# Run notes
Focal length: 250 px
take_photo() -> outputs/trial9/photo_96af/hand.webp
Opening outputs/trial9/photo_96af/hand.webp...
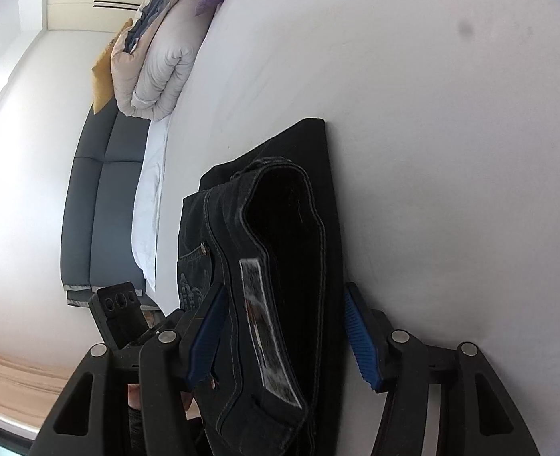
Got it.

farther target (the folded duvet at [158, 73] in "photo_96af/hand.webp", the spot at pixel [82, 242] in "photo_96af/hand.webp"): the spot at pixel [82, 242] in "photo_96af/hand.webp"
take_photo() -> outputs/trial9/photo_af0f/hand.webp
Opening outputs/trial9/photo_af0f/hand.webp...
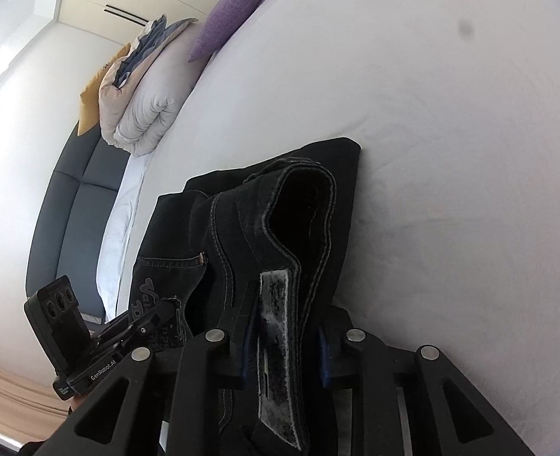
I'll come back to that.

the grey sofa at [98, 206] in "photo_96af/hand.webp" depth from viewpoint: 146.2 cm
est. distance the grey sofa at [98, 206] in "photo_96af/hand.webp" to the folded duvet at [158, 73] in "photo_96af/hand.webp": 114.5 cm
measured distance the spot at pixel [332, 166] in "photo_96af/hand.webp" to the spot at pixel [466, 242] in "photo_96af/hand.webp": 9.8 cm
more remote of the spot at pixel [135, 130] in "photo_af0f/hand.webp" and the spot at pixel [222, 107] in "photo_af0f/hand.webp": the spot at pixel [135, 130] in "photo_af0f/hand.webp"
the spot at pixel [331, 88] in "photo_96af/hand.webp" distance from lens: 16.1 cm
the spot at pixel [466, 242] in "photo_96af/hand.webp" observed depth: 8.5 cm
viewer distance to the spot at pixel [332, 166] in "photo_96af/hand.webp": 15.8 cm
